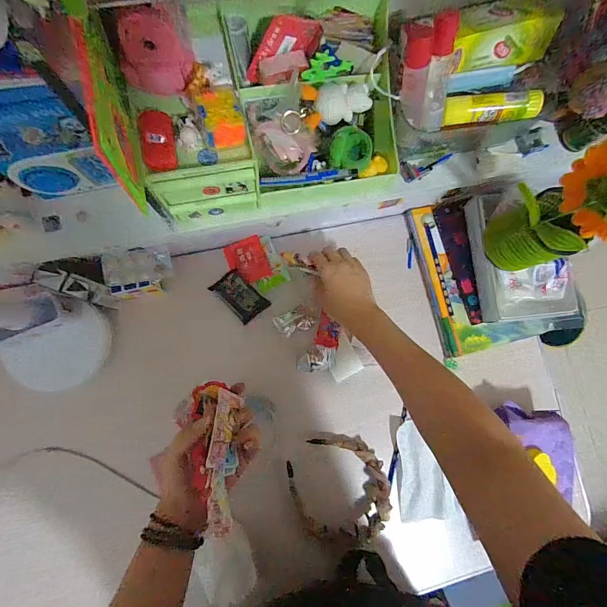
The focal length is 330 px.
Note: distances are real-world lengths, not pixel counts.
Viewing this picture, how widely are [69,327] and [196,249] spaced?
210mm

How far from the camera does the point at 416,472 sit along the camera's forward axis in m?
0.524

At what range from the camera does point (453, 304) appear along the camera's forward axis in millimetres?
546

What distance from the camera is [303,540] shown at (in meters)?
0.479

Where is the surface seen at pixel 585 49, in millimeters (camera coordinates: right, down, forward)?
(345, -310, 401)

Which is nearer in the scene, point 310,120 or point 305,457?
point 310,120

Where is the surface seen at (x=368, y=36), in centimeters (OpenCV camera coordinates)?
(7.6, -30.9, 39.2)

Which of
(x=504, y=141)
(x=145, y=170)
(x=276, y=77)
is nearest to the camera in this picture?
(x=145, y=170)

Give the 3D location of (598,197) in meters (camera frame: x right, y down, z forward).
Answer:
(0.293, -0.105, 0.322)

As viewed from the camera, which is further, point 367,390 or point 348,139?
point 367,390

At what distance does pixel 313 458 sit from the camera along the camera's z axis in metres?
0.519

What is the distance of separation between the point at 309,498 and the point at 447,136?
1.812 ft

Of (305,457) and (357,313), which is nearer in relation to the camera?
(357,313)

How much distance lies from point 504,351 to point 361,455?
356mm

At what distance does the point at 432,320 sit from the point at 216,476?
406 mm

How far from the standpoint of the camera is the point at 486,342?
1.769ft

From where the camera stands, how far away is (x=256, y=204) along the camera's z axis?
1.392ft

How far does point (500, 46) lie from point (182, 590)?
0.684m

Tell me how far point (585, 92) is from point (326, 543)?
70.1cm

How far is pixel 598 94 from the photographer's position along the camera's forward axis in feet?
1.327

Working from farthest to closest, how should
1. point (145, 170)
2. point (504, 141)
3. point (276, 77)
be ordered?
point (504, 141), point (276, 77), point (145, 170)

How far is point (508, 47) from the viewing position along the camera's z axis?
0.385 m

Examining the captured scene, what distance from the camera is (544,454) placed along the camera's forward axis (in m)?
0.475
